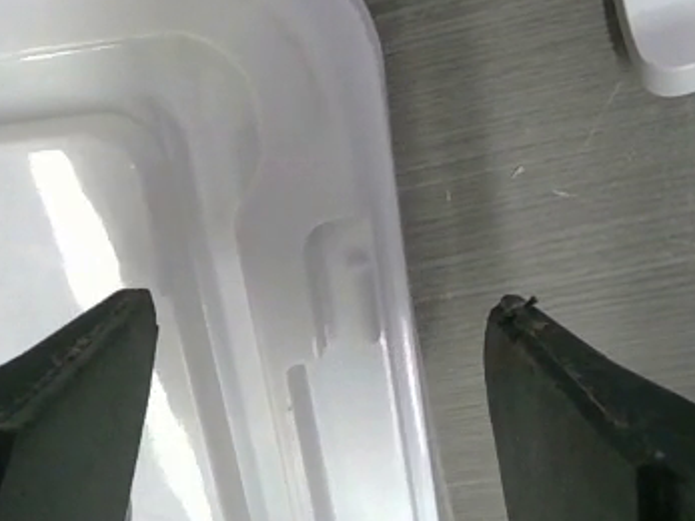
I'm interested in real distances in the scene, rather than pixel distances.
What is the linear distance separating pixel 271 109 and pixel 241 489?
7.9 centimetres

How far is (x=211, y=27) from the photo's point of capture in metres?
0.138

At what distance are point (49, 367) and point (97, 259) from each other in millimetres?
61

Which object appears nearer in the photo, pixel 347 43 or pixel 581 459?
pixel 581 459

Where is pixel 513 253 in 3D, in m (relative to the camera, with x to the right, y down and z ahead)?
(0.061, -0.003, 0.319)

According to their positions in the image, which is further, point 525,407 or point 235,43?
point 235,43

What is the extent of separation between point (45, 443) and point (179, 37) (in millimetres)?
74

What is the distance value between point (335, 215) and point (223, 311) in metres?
0.030

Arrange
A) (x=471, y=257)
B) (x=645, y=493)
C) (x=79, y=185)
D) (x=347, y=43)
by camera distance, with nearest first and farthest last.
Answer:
(x=645, y=493) → (x=347, y=43) → (x=79, y=185) → (x=471, y=257)

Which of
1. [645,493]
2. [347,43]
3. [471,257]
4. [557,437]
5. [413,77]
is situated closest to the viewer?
[645,493]

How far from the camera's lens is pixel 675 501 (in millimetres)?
69

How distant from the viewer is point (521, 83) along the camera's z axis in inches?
11.53

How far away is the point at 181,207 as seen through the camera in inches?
6.02

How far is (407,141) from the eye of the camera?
0.307 metres

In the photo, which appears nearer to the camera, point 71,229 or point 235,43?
point 235,43

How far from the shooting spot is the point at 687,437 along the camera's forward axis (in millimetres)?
84

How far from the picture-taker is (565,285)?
322mm

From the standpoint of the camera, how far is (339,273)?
0.148 m

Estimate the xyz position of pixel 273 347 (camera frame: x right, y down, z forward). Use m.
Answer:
(-0.013, 0.015, 0.157)

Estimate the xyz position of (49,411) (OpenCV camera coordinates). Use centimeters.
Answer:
(-3.3, 1.6, 9.5)

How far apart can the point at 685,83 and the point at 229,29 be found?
17.4cm

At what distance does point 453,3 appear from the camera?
0.934ft
